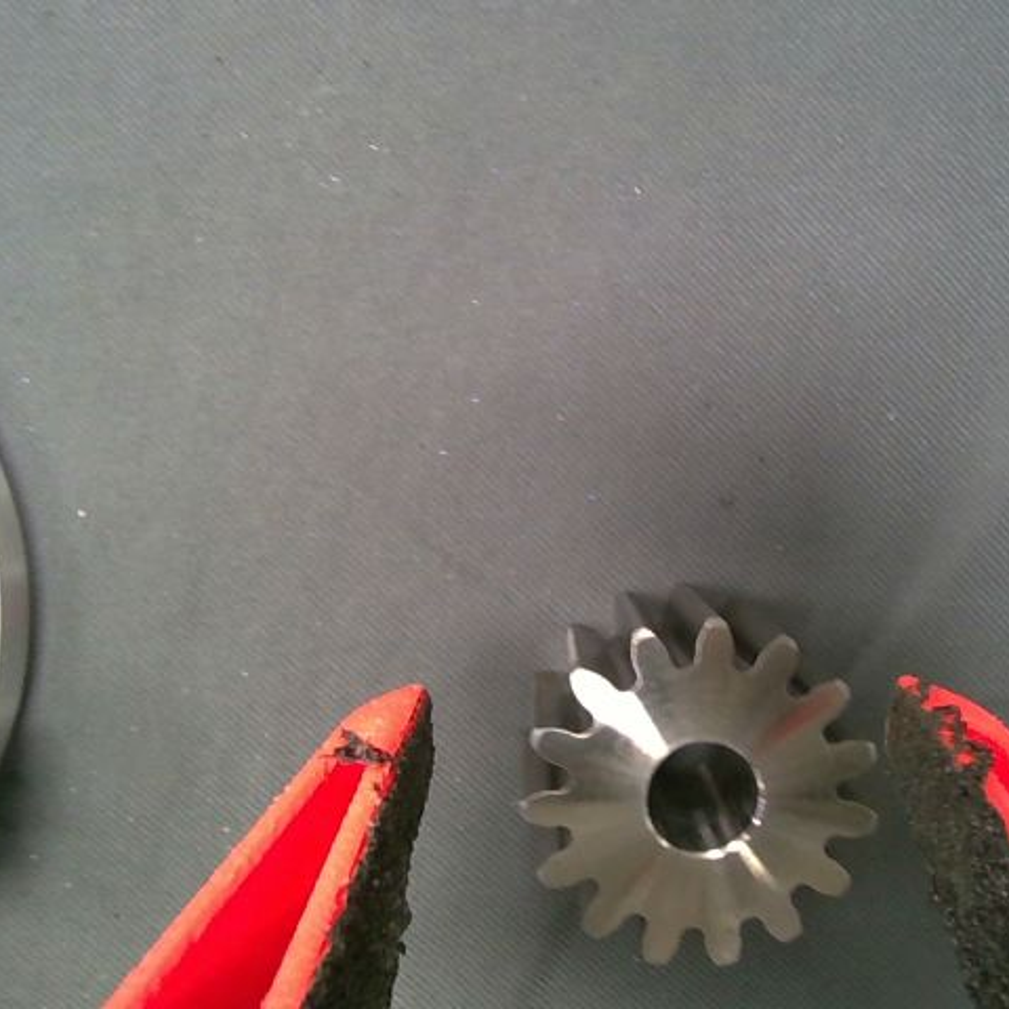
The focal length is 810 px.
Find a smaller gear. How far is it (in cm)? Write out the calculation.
Position in the image: (698, 808)
Edge pixels: (540, 713), (824, 844)
Apparent size = √((824 - 540)² + (844 - 713)²) = 313 px
Real size ≈ 4.4 cm
Distance = focal length × real size / apparent size = 810 × 4.4 / 313 = 11.4 cm
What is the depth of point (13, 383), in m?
0.13
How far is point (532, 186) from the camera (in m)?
0.14
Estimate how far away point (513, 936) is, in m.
0.14
